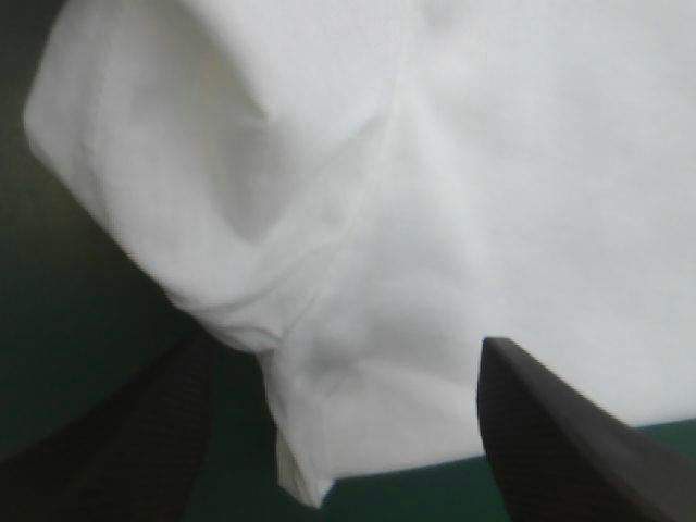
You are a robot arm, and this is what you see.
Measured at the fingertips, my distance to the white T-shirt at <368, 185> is 5.0 centimetres.
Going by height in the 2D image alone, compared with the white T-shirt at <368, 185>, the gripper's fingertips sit lower.
